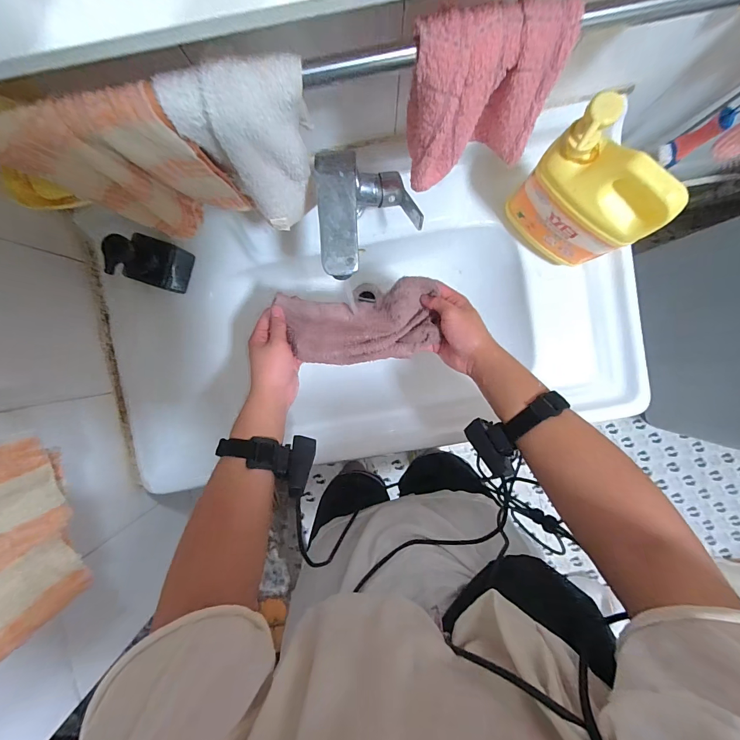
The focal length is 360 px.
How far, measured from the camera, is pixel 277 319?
485mm

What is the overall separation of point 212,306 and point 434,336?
1.216 ft

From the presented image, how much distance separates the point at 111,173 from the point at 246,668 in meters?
0.43

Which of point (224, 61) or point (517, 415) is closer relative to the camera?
point (224, 61)

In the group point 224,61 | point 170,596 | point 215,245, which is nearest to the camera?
point 224,61

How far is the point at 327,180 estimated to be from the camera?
35.5 centimetres

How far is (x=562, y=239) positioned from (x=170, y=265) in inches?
21.85

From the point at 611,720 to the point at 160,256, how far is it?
2.092 ft

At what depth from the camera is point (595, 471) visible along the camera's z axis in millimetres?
334

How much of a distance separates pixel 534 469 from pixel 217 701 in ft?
1.09

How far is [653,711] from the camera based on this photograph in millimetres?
185

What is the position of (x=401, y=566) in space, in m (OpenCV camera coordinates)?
(0.038, 0.233, 0.428)

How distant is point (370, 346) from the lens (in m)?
0.49

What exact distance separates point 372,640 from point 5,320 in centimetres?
50.8

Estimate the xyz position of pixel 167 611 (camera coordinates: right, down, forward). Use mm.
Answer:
(-181, 216, 322)

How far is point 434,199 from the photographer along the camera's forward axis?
21.93 inches

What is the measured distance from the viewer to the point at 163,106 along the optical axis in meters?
0.27

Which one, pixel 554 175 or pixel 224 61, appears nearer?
pixel 224 61

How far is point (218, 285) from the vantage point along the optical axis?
0.58 meters

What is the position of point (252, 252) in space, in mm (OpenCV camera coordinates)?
(-185, -186, 568)

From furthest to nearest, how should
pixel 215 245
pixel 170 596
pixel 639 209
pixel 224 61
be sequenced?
pixel 215 245 > pixel 639 209 > pixel 170 596 > pixel 224 61

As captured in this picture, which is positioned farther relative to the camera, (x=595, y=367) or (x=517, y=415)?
(x=595, y=367)

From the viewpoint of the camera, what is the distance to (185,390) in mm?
604
